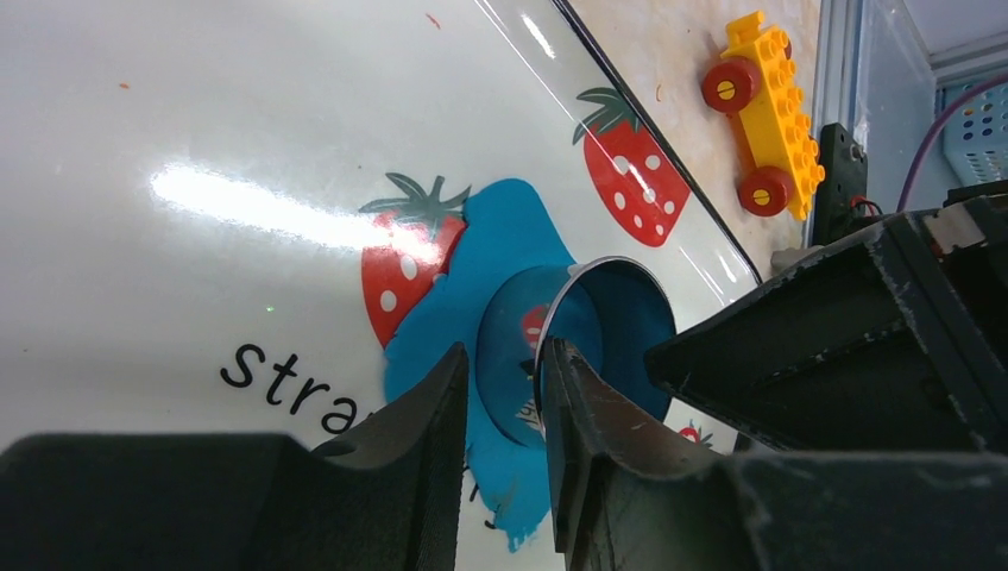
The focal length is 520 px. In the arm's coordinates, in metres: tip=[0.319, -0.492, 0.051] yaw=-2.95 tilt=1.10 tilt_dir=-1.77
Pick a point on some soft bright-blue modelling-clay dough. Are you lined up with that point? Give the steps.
Soft bright-blue modelling-clay dough: at (509, 243)
Spot straight below the gripper: (492, 351)
Offset right in the image ≈ 0.017 m
Offset up in the image ≈ 0.037 m
Image right, in the arm's axes = (cos(yaw), sin(yaw)) = (cos(-2.95), sin(-2.95)) = (-0.982, -0.190)
Image up, in the arm's axes = (-sin(yaw), cos(yaw)) = (0.190, -0.982)
Move = offset right · image right + offset up · image up = 0.017 · (-0.982, -0.190) + 0.037 · (0.190, -0.982) = (-0.010, -0.040) m
New position = tip + move = (0.319, -0.492) + (-0.010, -0.040) = (0.309, -0.532) m
Length of the move = √((-0.010)² + (-0.040)²) = 0.041 m
Lined up (within 0.02 m)? 0.041 ≥ 0.02, so no
